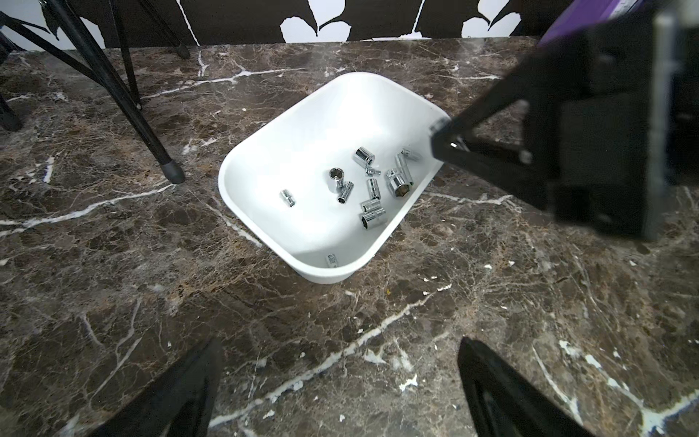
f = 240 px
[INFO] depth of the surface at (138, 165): 11.8 inches
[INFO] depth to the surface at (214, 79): 15.5 inches
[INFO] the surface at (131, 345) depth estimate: 8.2 inches
